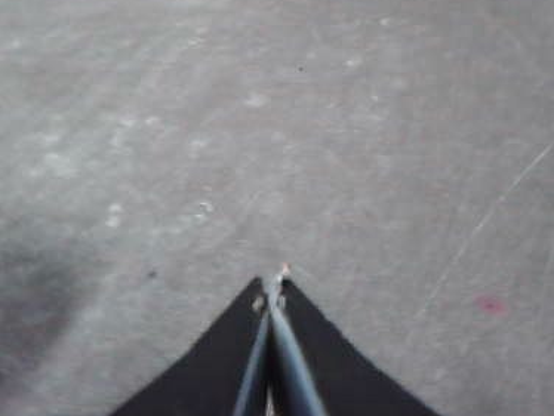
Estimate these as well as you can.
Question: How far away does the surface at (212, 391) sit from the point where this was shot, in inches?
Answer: 3.4 in

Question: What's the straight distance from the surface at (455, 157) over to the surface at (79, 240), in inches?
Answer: 8.5 in

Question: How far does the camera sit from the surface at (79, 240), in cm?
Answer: 36.4 cm

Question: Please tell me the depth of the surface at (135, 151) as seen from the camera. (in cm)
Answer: 43.3 cm

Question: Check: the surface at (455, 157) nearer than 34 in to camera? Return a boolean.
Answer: True

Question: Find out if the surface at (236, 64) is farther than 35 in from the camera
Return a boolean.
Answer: False

